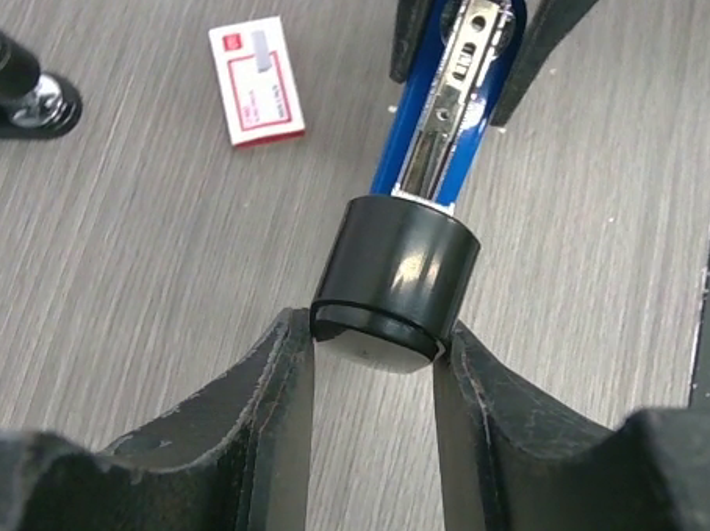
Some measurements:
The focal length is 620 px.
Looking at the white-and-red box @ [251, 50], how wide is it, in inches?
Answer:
1.5in
